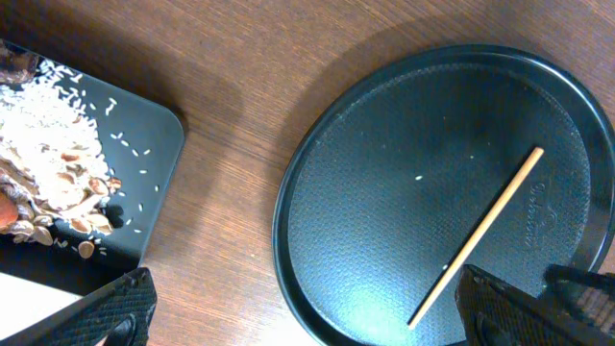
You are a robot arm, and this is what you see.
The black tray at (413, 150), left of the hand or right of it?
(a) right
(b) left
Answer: (a)
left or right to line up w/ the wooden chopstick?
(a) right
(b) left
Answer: (a)
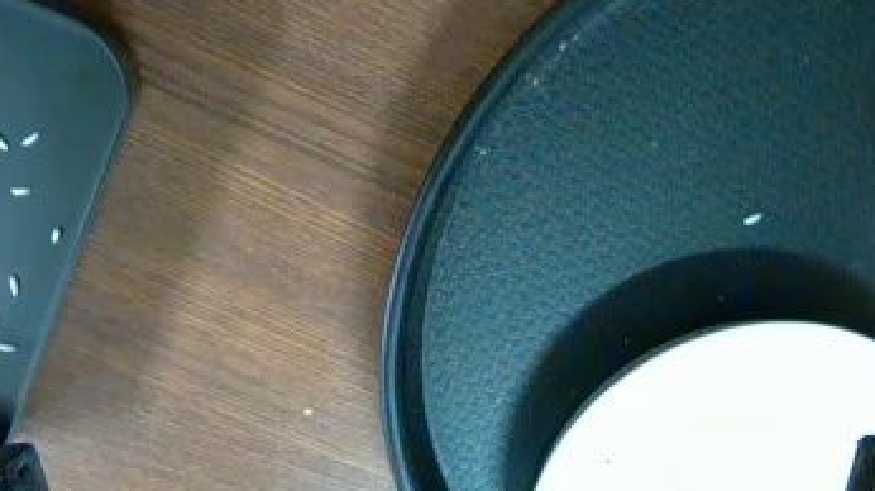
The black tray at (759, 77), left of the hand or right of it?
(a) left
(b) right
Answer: (b)
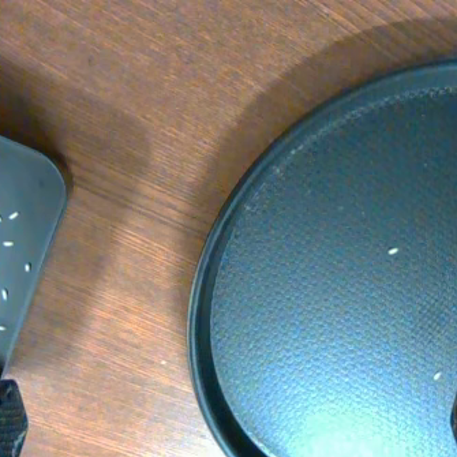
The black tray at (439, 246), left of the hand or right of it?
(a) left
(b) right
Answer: (b)
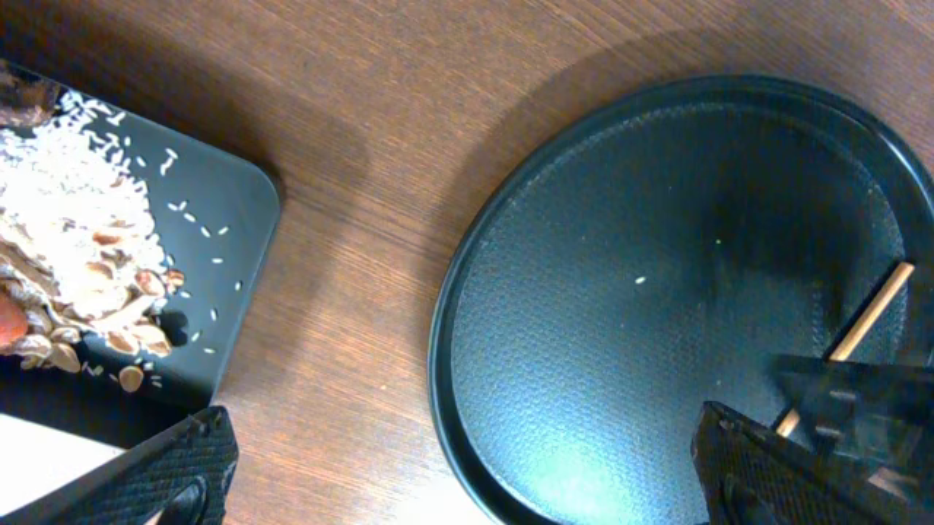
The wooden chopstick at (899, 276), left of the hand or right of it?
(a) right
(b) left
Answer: (a)
